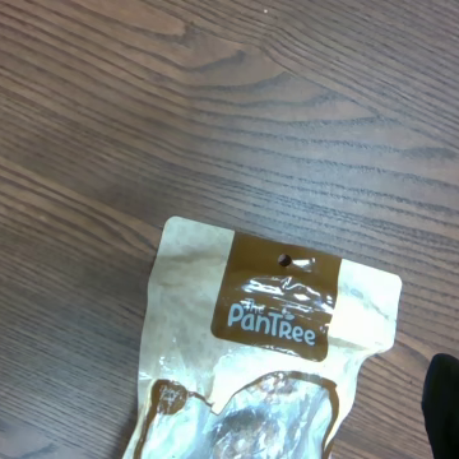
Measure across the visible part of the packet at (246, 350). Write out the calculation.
True size ≈ 13.6 cm
Endpoints: (143, 336), (358, 367)
Size in pixels = √((358 - 143)² + (367 - 336)²) = 217 px
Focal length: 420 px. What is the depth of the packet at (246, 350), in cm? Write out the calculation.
Depth = focal length · true size / size in pixels = 420 · 13.6 / 217 = 26.3 cm
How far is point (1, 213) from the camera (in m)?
0.263
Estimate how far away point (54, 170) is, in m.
0.260
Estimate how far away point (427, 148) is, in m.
0.259
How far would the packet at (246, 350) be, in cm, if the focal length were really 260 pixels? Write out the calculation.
Depth = focal length · true size / size in pixels = 260 · 13.6 / 217 = 16.3 cm
